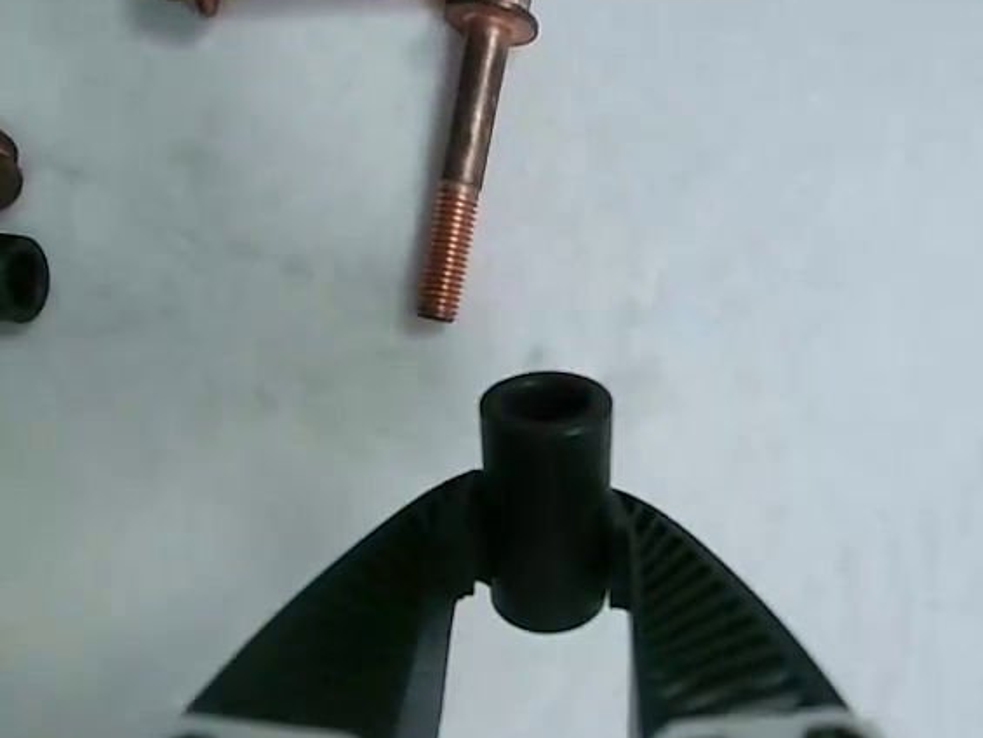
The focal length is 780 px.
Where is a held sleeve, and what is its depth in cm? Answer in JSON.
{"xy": [548, 436], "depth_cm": 11.5}
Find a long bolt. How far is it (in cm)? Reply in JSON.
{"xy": [467, 159], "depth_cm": 17.1}
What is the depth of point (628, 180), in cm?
18.4
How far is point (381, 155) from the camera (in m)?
0.179
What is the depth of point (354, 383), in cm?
17.5
